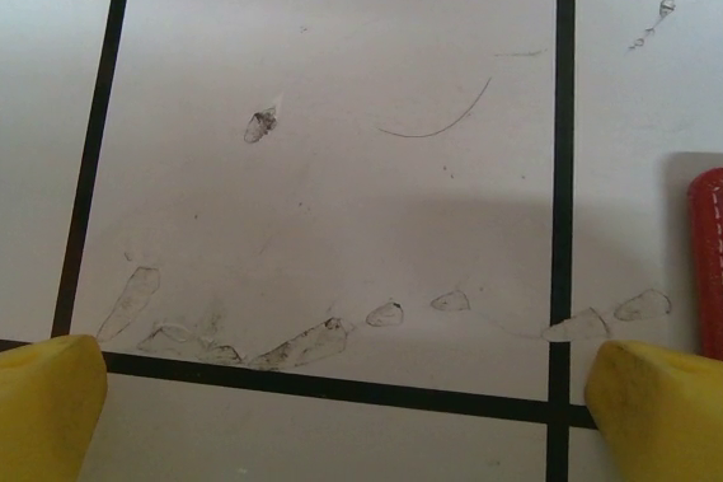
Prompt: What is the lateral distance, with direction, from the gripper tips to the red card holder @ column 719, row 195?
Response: right 0.069 metres

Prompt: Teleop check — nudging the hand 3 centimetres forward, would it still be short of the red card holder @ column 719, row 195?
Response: no

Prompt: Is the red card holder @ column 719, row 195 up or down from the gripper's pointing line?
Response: up

